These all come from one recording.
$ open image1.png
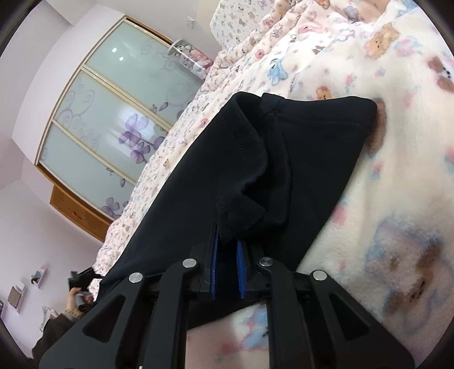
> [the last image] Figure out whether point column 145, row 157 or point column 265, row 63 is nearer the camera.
Point column 265, row 63.
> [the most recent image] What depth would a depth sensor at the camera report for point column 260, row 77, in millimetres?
198 millimeters.
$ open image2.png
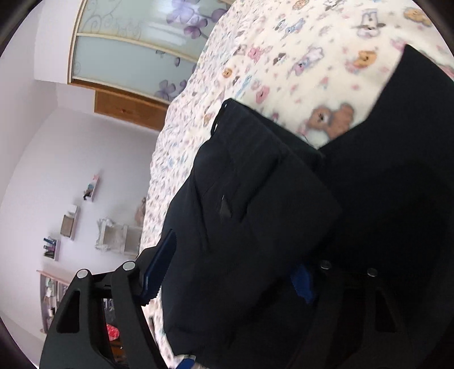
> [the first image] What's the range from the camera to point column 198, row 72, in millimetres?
1591 millimeters.
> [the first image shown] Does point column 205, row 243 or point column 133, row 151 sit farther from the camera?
Point column 133, row 151.
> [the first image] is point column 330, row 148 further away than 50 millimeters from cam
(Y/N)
Y.
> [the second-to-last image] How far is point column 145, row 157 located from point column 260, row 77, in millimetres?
2126 millimeters.
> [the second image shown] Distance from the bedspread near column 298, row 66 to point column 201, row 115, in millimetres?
311 millimeters.
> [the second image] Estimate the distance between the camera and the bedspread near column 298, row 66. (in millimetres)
144 millimeters.
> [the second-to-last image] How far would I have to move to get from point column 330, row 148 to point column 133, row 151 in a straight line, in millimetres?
2275 millimeters.
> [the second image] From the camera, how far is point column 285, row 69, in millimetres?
160 millimeters.
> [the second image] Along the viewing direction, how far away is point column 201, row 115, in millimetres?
417 millimeters.
